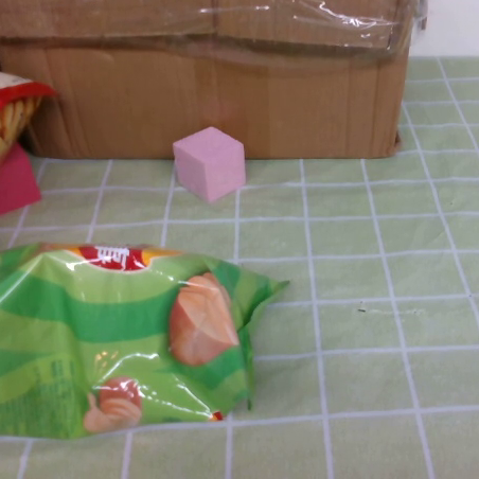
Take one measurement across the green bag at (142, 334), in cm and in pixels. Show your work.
True size ≈ 8.8 cm
Endpoints: (142, 248), (142, 423)
Apparent size = 423 − 248 = 175 px
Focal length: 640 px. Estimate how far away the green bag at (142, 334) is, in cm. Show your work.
Depth = focal length × true size ÷ apparent size = 640 × 8.8 ÷ 175 = 32.2 cm
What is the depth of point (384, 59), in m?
0.454
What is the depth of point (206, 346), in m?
0.294
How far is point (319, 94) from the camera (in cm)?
47.1
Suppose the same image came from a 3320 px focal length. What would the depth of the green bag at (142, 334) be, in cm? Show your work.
Depth = focal length × true size ÷ apparent size = 3320 × 8.8 ÷ 175 = 166.9 cm
